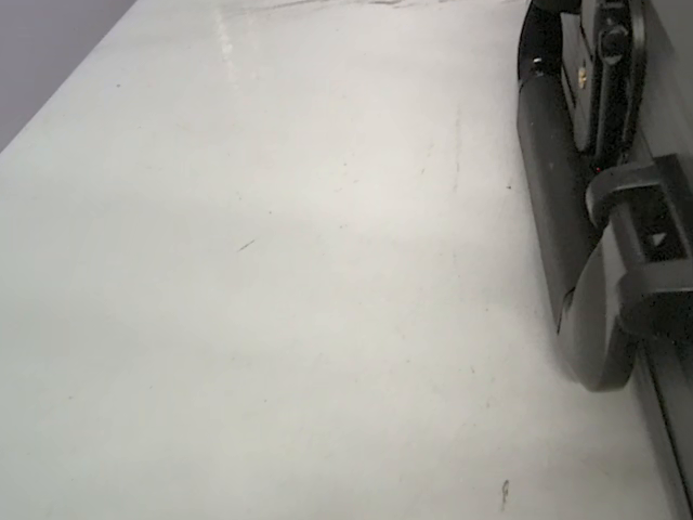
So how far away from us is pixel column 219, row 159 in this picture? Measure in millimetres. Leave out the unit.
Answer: 285
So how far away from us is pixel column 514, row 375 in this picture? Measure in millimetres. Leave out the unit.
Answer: 205
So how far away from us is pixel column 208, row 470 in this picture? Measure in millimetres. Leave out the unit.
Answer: 200
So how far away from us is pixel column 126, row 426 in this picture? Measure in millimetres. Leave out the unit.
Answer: 213
